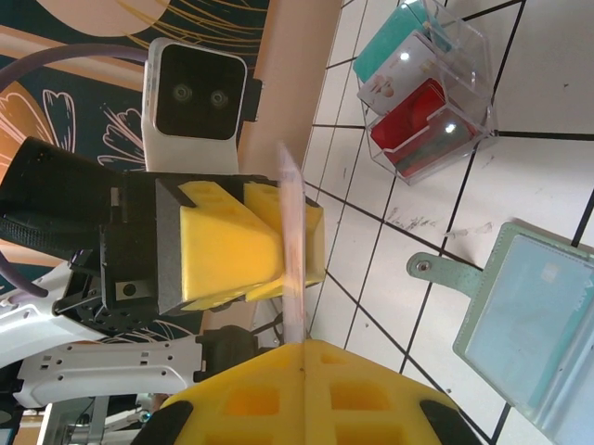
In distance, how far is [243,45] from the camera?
66.4cm

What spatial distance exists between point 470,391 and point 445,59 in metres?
0.24

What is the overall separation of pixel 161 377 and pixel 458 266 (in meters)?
0.35

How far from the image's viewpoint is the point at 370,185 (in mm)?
433

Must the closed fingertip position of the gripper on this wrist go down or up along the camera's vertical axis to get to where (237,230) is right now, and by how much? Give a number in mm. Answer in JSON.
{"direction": "up", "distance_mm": 33}

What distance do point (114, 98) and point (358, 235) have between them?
1.591 ft

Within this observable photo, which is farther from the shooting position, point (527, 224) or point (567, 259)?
point (527, 224)

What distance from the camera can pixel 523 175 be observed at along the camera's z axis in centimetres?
24.6

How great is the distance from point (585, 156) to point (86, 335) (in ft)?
1.21

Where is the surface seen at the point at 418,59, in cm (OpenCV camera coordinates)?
(9.7, -13.3, 29.1)

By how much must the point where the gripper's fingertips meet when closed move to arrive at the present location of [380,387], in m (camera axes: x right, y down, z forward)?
(0.014, -0.004, -0.024)

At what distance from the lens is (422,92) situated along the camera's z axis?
0.29 meters

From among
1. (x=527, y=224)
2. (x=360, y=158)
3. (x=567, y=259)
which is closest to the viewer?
(x=567, y=259)

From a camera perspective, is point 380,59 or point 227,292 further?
point 380,59

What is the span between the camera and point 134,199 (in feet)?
0.55

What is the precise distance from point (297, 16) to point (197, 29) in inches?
7.24

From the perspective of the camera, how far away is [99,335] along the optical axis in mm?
293

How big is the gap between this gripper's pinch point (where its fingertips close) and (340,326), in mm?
371

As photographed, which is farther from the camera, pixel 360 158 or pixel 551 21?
pixel 360 158

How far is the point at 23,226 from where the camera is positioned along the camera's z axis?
0.685ft

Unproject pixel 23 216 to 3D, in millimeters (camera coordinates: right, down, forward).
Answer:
(-154, -6, 205)

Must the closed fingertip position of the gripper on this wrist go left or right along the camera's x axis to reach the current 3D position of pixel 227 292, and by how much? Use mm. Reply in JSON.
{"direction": "left", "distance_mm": 25}

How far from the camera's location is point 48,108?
0.60m

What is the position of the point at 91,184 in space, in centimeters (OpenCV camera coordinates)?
(-12.4, -2.6, 22.0)

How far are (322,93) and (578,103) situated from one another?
46.4 centimetres

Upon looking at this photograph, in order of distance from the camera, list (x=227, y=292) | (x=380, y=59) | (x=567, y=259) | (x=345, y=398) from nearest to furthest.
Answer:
1. (x=345, y=398)
2. (x=227, y=292)
3. (x=567, y=259)
4. (x=380, y=59)

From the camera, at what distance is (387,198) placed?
397 mm
